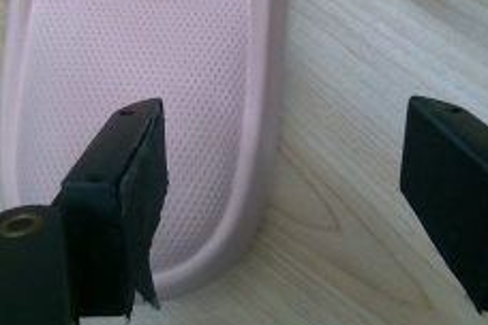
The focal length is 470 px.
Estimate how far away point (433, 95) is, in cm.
17.1
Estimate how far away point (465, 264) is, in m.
0.079
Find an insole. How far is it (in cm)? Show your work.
Pixel: (138, 35)
Edges: (3, 71), (283, 71)
Apparent size = 283 - 3 = 280 px
Physical size ≈ 8.9 cm
Distance from the camera = focal length * physical size / apparent size = 470 * 8.9 / 280 = 14.9 cm
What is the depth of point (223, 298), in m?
0.156
